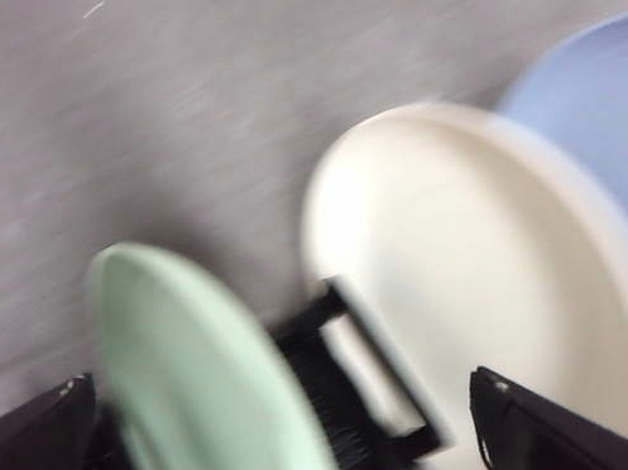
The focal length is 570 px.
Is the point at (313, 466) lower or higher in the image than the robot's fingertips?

Lower.

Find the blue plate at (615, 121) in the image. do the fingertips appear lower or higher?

Lower.

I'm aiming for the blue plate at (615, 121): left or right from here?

Right.

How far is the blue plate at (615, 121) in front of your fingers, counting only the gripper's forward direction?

23.2 cm.

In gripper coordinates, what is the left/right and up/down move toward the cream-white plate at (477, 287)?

9.6 cm to the right, then 3.4 cm down.

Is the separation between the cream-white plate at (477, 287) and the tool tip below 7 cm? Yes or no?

No.

